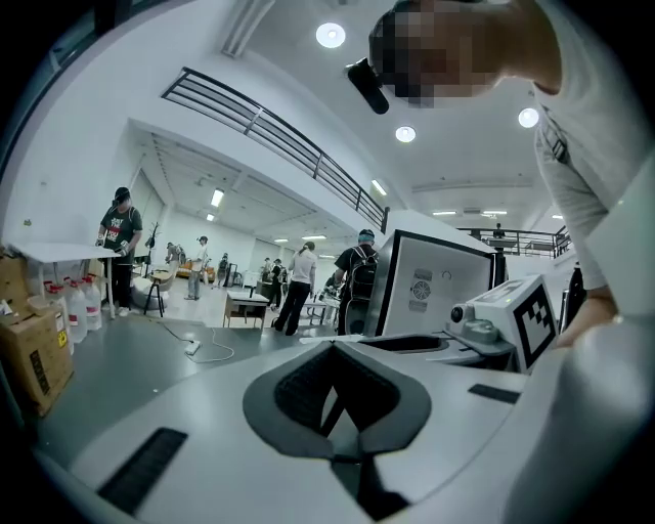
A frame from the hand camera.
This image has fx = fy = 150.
<question>What is the distance between the camera and the spot at pixel (353, 149) (feet)? Answer in JSON.</question>
<answer>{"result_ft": 12.3}</answer>
<question>What's the camera's distance to the spot at pixel (297, 272) (feet)? Answer in JSON.</question>
<answer>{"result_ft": 7.9}</answer>
<question>Quick one: depth of the spot at pixel (326, 130) (feet)? Answer in JSON.</question>
<answer>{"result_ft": 9.9}</answer>
<question>How far away from the viewer does the spot at pixel (193, 280) sit (feet)? Answer in JSON.</question>
<answer>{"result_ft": 10.5}</answer>
<question>distance from the spot at pixel (193, 280) to the spot at pixel (326, 130) (feet)? Answer in JSON.</question>
<answer>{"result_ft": 16.3}</answer>
<question>Tell me how far into the scene the spot at pixel (425, 165) sits, measured from the camera. Answer in feet. Answer in JSON.</question>
<answer>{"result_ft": 14.2}</answer>
<question>What's the depth to the spot at pixel (223, 306) (feet)? Answer in JSON.</question>
<answer>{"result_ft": 10.3}</answer>
<question>How far is it from the spot at pixel (353, 149) over to the spot at pixel (223, 306) (feet)? Answer in JSON.</question>
<answer>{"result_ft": 17.4}</answer>
